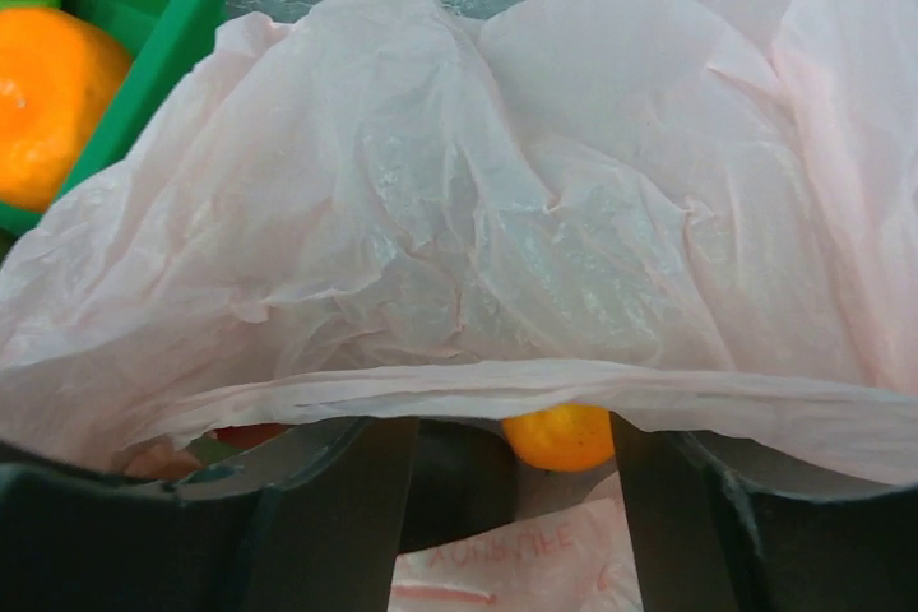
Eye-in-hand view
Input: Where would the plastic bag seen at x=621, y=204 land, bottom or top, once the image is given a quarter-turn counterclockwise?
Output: Top.
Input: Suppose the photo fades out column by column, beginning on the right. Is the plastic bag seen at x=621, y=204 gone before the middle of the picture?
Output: Yes.
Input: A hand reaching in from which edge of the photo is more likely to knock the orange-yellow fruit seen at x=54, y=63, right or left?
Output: Left.
